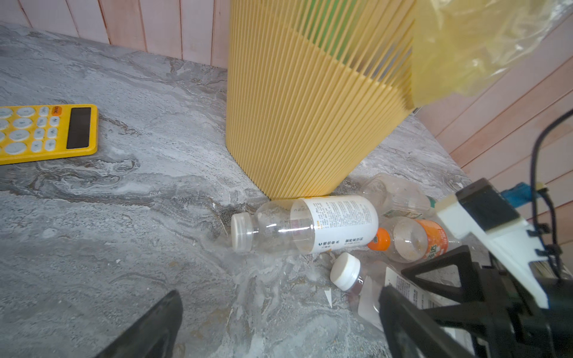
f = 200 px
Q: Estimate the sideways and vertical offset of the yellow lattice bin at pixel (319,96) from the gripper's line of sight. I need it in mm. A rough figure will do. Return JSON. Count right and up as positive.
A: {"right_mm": 31, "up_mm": 73}
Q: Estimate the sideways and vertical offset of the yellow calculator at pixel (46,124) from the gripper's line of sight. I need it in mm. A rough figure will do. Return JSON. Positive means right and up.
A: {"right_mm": -285, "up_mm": 38}
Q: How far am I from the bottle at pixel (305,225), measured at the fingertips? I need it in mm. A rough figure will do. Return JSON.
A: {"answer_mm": 135}
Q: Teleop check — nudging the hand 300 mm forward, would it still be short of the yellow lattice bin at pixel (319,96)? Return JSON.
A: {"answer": false}
